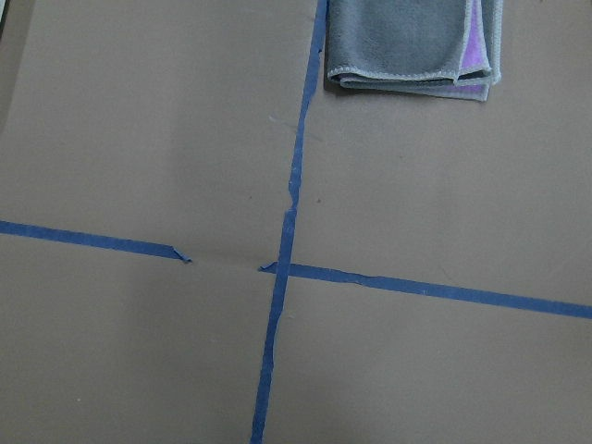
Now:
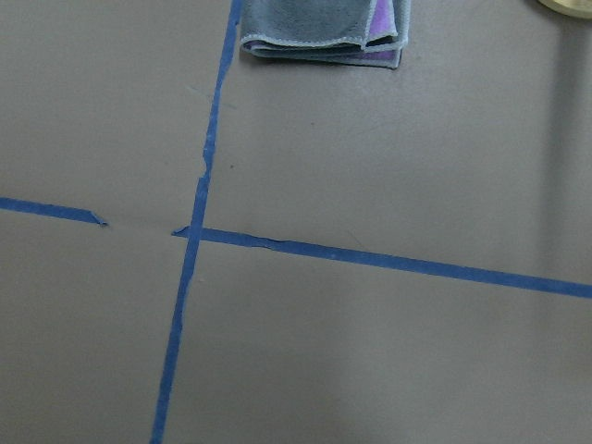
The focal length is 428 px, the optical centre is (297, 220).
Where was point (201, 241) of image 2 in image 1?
[289, 277]
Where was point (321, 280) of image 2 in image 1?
[413, 316]
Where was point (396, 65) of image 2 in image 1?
[485, 98]
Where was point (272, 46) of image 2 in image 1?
[362, 79]
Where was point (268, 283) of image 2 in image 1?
[359, 319]
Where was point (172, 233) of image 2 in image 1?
[259, 269]
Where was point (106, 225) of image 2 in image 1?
[190, 261]
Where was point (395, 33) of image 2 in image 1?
[488, 68]
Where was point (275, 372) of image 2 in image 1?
[368, 408]
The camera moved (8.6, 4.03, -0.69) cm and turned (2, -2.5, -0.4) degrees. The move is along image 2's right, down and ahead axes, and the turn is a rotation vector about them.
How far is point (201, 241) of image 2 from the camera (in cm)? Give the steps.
Same point in image 1: (289, 277)
Lens distortion: small
Without the rotation = (289, 277) rotated by (-2, 2.5, 0.4) degrees = (307, 292)
Parallax in x = 307 - 201 = 106 px
Pixels from centre = 307 - 297 = 10 px
Depth = (focal length · move right - pixels from centre · move ahead) / parallax = (428 · 8.6 - 10 · (-0.69)) / 106 = (3680.8 - (-6.9)) / 106 = 3687.7 / 106 = 34.8 cm
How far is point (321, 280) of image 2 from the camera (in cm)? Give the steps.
Same point in image 1: (413, 316)
Lens distortion: small
Without the rotation = (413, 316) rotated by (-2, 2.5, 0.4) degrees = (434, 334)
Parallax in x = 434 - 321 = 113 px
Pixels from centre = 434 - 297 = 137 px
Depth = (focal length · move right - pixels from centre · move ahead) / parallax = (428 · 8.6 - 137 · (-0.69)) / 113 = (3680.8 - (-94.53)) / 113 = 3775.33 / 113 = 33.4 cm
